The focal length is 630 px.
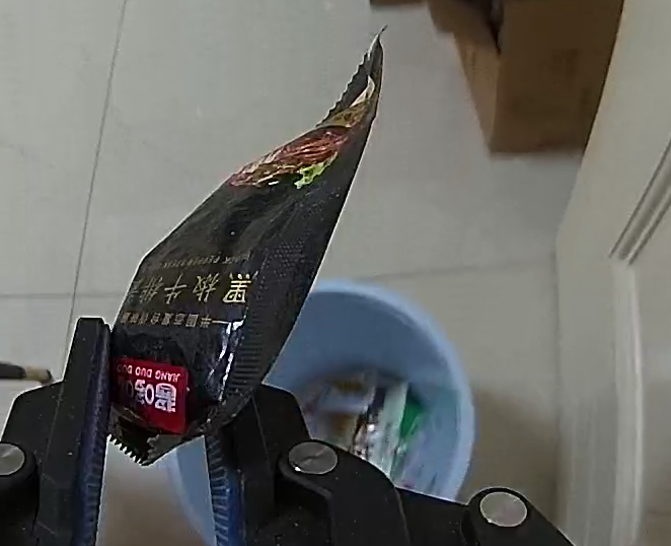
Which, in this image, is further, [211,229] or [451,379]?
[451,379]

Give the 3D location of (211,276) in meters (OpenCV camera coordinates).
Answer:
(-0.020, 0.001, 0.098)

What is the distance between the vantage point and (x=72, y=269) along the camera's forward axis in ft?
2.828

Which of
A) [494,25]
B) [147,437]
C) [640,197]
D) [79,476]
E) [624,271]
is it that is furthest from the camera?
[494,25]

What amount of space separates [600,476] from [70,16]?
1162mm

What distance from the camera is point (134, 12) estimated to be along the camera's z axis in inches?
40.94

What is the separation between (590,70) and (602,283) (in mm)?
277

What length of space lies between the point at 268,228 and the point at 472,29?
2.156 ft

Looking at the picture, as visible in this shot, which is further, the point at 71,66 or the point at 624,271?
the point at 71,66

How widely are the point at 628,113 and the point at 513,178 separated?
385mm

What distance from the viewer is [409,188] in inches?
33.00

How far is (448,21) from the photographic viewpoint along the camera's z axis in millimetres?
702

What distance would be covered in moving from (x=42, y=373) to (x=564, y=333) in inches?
26.84

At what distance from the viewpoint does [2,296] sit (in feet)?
2.825

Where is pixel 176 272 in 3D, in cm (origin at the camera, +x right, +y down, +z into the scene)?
(-2.7, 0.0, 10.3)

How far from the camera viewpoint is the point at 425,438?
615 millimetres

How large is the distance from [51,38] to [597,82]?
38.36 inches

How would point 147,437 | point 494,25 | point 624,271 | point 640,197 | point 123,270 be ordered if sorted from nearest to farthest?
point 147,437
point 640,197
point 624,271
point 494,25
point 123,270

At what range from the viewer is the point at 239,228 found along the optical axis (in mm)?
101

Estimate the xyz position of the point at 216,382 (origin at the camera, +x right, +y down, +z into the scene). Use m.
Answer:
(-0.017, 0.016, 0.091)

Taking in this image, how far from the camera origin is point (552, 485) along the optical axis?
2.193 feet

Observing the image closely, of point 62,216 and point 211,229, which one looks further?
point 62,216

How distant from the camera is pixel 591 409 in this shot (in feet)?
1.842
